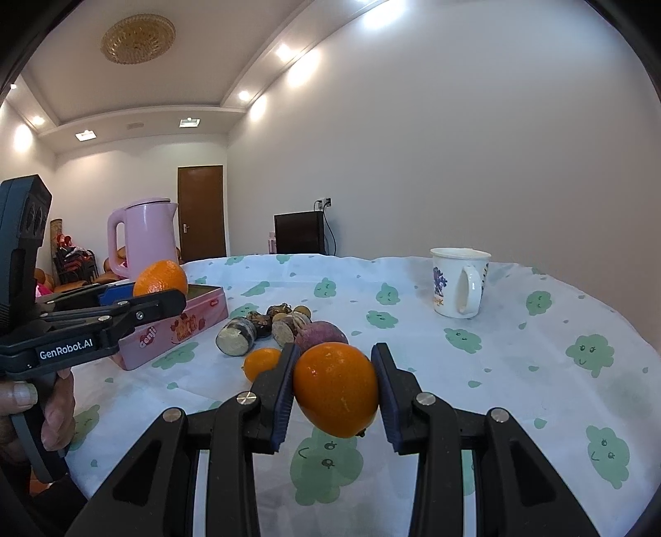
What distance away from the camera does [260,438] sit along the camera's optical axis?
0.063 m

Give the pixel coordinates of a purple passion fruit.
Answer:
[320,336]

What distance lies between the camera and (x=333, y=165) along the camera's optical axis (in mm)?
1879

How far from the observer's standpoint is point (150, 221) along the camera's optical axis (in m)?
0.438

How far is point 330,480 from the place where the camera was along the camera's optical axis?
0.381 ft

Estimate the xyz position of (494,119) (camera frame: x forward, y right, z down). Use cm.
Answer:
(88.6, 81.5, -84.2)

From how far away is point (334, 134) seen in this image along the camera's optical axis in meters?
1.800

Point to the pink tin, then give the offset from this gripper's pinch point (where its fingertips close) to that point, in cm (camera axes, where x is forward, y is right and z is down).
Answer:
(173,330), offset (14.4, -20.6, 2.1)

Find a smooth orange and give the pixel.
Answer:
[337,392]

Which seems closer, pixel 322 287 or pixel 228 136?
pixel 322 287

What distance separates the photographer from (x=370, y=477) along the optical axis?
116 millimetres

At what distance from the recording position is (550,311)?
25.2 cm

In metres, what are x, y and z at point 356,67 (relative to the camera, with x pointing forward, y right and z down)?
(1.448, 0.176, -1.722)

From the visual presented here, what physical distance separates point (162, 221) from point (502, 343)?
2.164 feet

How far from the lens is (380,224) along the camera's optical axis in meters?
1.633

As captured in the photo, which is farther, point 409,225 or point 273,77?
point 273,77

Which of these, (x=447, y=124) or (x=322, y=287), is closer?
(x=322, y=287)

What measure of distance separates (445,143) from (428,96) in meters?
0.348

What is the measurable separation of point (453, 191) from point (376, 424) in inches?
52.84

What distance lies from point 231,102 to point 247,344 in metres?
4.020
